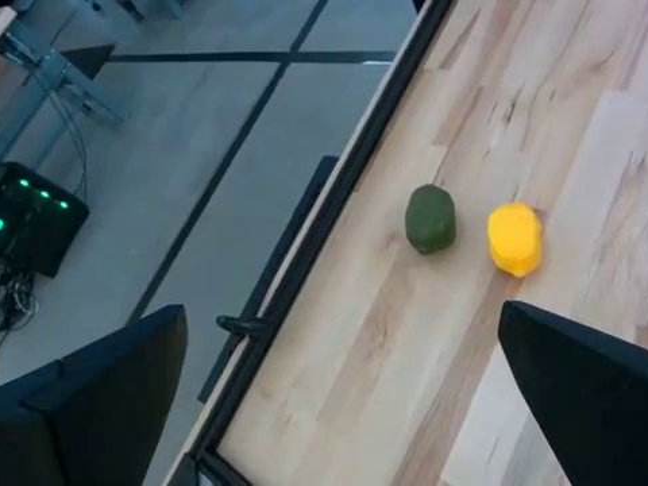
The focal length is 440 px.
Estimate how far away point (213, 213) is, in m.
2.07
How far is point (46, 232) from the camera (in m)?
2.54
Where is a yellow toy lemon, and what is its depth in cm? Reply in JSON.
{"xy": [512, 222], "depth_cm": 39.7}
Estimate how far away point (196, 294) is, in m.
1.89
